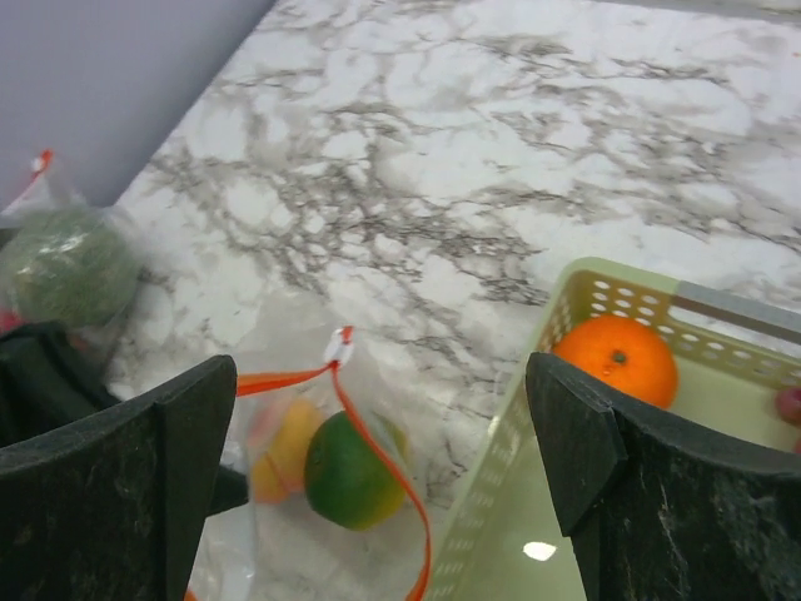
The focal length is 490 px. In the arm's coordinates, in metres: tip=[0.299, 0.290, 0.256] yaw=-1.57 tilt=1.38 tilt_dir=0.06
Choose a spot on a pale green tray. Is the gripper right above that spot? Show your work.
Pale green tray: pixel (502, 550)
Going straight down, the gripper lands at: (476, 455)
Offset right in the picture: about -0.002 m
Offset up in the picture: about -0.047 m
Picture right, in the arm's axes = (cos(yaw), sin(yaw)) = (cos(-1.57), sin(-1.57)) = (0.001, -1.000)
Picture up, in the arm's axes = (-sin(yaw), cos(yaw)) = (1.000, 0.001)
Move = offset right * picture right + offset up * picture up = -0.002 * (0.001, -1.000) + (-0.047) * (1.000, 0.001) = (-0.047, 0.002) m
New position = tip + move = (0.299, 0.290) + (-0.047, 0.002) = (0.252, 0.292) m
Length of the move = sqrt((-0.047)^2 + 0.002^2) = 0.047 m
Lined up (within 0.02 m)? 0.047 >= 0.02, so no
